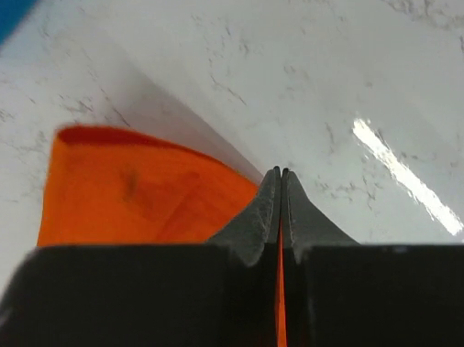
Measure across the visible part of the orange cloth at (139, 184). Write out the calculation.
Actual size ≈ 13.0 cm
Edge pixels: (46, 186), (249, 182)
Size in the image = √((249 - 46)² + (186 - 182)²) = 203 px
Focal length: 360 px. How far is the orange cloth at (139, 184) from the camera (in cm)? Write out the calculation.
Distance from the camera = focal length × actual size / size in the image = 360 × 13.0 / 203 = 23.1 cm
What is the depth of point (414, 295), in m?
0.03
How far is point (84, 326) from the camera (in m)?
0.03
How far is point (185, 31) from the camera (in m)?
0.22
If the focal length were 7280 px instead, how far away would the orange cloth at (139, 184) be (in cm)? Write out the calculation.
Distance from the camera = focal length × actual size / size in the image = 7280 × 13.0 / 203 = 466.2 cm
